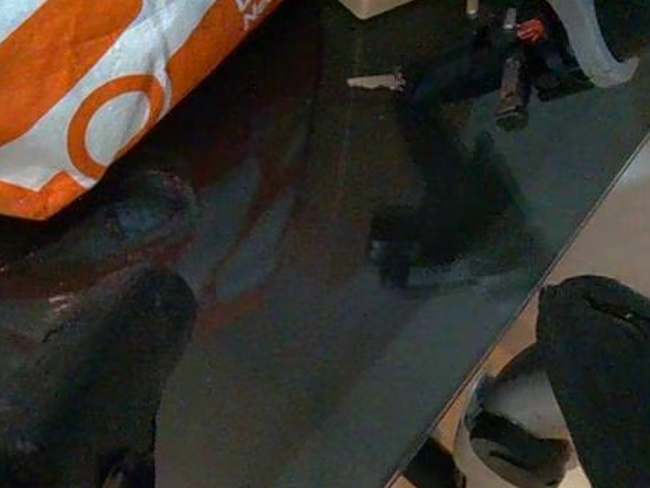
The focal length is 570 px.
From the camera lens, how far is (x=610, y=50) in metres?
0.230

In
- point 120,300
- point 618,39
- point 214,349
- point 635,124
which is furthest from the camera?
point 635,124

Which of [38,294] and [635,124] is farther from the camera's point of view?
[635,124]

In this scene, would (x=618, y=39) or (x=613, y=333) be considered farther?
(x=618, y=39)

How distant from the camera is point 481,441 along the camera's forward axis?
1.525ft

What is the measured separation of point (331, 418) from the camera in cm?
25.8

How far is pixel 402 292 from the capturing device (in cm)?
29.1

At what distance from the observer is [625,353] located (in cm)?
7.8

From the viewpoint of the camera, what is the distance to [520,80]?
249mm

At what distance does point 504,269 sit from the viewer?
305mm

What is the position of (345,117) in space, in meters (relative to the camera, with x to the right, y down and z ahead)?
(0.012, -0.076, 0.341)

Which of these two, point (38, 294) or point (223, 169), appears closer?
point (38, 294)

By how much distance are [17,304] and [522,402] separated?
1.165 feet

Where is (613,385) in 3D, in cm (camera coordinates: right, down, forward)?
(4.0, 2.0, 8.0)

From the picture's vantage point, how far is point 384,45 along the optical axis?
0.372 meters

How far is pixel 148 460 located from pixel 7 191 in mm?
205

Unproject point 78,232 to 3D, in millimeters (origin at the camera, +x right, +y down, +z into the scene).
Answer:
(-128, -6, 289)

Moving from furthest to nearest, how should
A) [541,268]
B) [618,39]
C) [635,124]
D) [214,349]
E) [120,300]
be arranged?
[635,124]
[541,268]
[214,349]
[618,39]
[120,300]

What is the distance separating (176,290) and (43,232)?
8.86 inches

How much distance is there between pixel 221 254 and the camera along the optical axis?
29.0 cm

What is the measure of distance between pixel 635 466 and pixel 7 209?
25.4cm

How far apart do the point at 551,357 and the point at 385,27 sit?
32.7cm
